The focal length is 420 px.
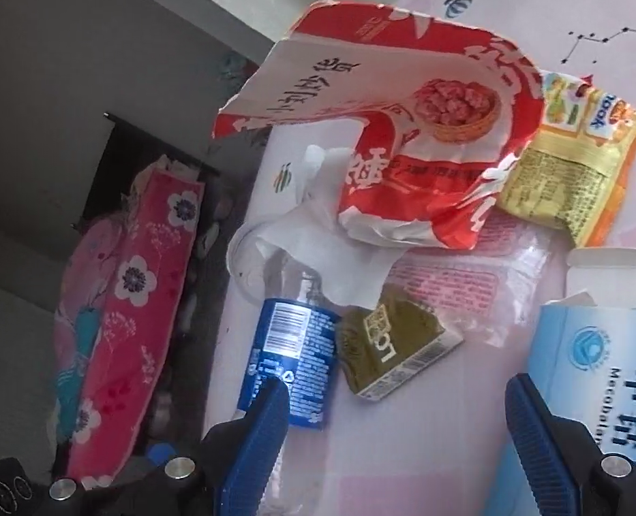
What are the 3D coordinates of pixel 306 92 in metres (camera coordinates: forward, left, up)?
(0.206, 0.008, 0.086)

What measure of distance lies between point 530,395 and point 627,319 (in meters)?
0.061

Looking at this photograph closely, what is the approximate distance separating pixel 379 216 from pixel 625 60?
181mm

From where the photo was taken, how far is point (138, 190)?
2383 mm

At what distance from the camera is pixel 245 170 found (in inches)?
93.56

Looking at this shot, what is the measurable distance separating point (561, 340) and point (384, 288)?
0.111 metres

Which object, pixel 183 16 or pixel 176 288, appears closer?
pixel 183 16

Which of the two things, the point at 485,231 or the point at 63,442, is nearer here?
the point at 485,231

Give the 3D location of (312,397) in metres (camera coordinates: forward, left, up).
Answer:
(0.253, 0.005, -0.086)

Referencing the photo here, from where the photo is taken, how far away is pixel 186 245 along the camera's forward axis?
224.1 centimetres

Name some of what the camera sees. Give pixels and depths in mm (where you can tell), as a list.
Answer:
- bottle [290,358]: 247 mm
- light-blue carton [591,418]

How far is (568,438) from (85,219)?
12.000ft

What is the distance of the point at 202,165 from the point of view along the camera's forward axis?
240.5cm

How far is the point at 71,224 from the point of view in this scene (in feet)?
10.803

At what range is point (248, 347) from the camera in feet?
1.330

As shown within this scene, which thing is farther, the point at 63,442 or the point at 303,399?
the point at 63,442

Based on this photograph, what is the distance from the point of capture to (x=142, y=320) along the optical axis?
1.979 m

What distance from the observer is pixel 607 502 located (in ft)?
0.178
